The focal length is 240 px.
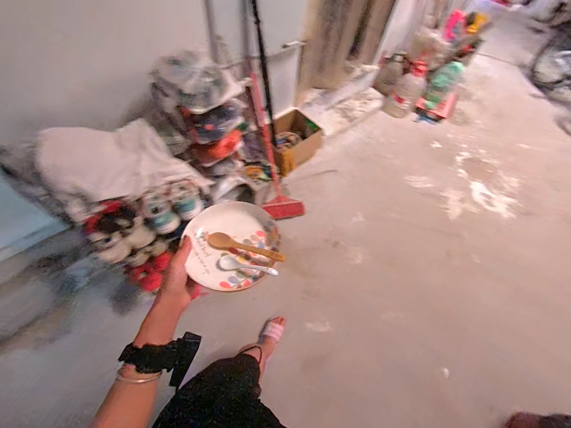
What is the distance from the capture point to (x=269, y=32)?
122.0 cm

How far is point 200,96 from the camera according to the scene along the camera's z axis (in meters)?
0.895

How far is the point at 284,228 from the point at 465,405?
53.01 inches

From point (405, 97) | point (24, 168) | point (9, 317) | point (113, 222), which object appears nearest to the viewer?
point (113, 222)

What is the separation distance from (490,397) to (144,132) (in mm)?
2158

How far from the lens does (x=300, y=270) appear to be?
1.506 metres

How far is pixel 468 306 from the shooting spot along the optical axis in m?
1.557

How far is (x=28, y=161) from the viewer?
3.353 ft

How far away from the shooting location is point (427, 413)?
1.197 metres

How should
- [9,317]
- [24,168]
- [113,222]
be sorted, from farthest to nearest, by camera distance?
[9,317] > [24,168] > [113,222]

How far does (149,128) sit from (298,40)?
3.361 ft

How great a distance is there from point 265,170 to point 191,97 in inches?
25.22

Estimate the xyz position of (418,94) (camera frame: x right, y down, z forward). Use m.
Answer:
(1.130, -1.019, 2.050)

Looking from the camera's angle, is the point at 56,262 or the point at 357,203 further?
the point at 357,203

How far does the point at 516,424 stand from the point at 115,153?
2.220 m

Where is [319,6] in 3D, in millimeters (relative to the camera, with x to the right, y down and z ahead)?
(202, -1218, 1417)

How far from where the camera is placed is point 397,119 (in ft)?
7.067

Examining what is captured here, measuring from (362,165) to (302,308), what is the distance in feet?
4.045

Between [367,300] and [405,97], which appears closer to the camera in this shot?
[367,300]

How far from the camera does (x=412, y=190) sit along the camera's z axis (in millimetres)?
1902

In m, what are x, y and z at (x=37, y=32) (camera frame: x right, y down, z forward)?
(-0.805, -0.590, 0.784)

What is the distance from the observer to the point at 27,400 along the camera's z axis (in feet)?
3.865
